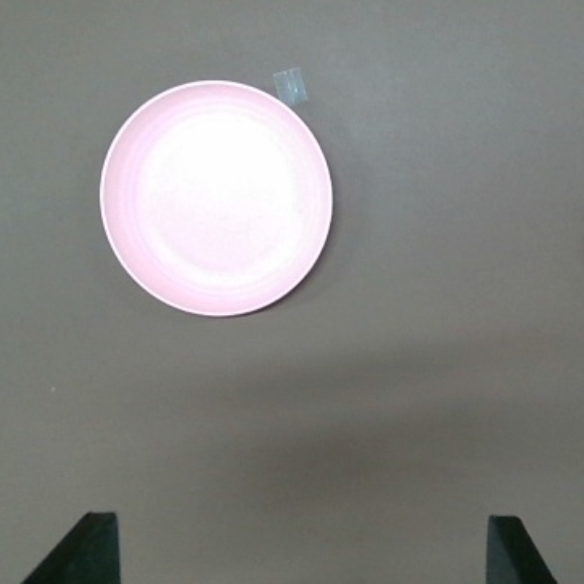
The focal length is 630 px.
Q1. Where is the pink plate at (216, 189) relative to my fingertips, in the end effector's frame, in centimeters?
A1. 10.2 centimeters left, then 11.9 centimeters up, then 39.2 centimeters forward

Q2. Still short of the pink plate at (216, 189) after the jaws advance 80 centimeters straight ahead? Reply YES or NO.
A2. NO

